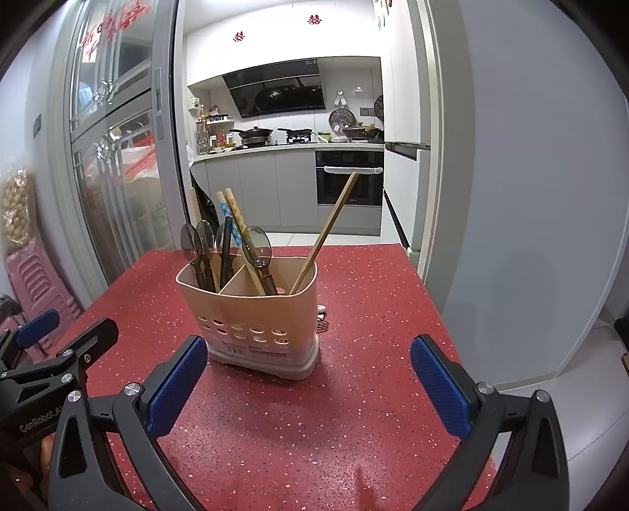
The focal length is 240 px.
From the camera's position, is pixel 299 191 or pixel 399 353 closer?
pixel 399 353

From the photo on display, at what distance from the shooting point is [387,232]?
114.3 cm

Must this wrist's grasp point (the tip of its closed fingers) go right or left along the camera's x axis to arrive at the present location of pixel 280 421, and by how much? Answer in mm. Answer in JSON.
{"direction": "left", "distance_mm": 33}

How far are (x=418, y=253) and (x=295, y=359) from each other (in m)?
0.500

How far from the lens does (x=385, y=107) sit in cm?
104.3

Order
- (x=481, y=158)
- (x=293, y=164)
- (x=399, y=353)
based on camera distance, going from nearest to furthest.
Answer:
(x=399, y=353)
(x=481, y=158)
(x=293, y=164)

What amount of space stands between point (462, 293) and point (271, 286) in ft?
1.516

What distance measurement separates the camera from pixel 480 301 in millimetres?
488

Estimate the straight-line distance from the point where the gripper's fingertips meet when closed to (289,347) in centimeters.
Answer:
13.8

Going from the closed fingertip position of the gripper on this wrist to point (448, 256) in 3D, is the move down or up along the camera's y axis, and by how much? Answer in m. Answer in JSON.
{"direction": "up", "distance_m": 0.064}

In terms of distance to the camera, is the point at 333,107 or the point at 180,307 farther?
the point at 333,107

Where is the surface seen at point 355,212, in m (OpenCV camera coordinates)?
(0.400, -0.477, 1.973)

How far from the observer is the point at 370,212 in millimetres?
1950

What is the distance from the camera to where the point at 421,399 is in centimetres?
23.7

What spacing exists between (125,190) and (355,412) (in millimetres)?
935

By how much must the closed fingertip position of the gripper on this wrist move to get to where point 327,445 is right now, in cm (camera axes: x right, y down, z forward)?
(1.9, 14.8, 7.4)

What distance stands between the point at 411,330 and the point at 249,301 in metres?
0.253

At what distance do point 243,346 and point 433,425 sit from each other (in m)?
0.242

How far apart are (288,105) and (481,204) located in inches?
89.19

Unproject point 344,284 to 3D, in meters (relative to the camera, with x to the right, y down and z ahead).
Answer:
(0.070, 0.030, 0.462)

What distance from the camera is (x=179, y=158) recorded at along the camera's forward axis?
1.804 ft

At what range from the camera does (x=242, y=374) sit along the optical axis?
0.955 ft

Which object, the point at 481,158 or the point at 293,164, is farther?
the point at 293,164

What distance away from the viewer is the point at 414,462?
16.9cm

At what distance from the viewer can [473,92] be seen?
274 millimetres

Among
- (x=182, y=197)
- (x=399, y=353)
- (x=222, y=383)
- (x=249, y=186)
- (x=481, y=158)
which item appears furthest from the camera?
(x=249, y=186)

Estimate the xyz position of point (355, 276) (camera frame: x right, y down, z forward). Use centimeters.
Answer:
(9.5, 1.6, 48.5)
